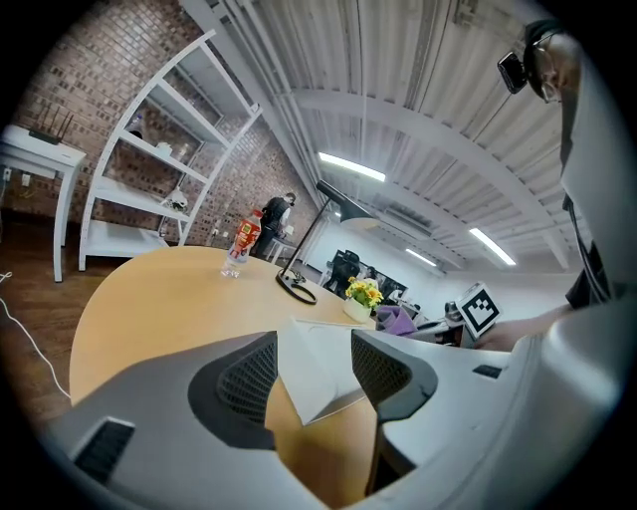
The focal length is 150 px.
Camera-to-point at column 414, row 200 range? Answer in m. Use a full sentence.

The image puts the point at column 414, row 200 at a depth of 2.84 m.

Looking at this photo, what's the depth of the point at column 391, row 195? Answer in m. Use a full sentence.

From the lens, the point at column 391, row 195 is about 3.00 m away.

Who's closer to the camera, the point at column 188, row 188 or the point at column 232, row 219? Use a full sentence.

The nearer to the camera, of the point at column 188, row 188 and the point at column 232, row 219, is the point at column 188, row 188.

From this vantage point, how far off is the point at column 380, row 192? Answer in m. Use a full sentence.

From where the picture was taken, the point at column 380, row 192 is about 3.09 m away.

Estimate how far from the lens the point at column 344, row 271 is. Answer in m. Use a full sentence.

The distance from the camera to the point at column 344, row 271 comes out to 2.32 m.

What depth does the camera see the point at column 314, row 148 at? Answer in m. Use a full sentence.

The point at column 314, row 148 appears at a camera distance of 2.97 m.

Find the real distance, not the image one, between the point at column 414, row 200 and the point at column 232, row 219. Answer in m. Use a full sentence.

The vector from the point at column 414, row 200 to the point at column 232, row 219 has a length of 3.70 m.

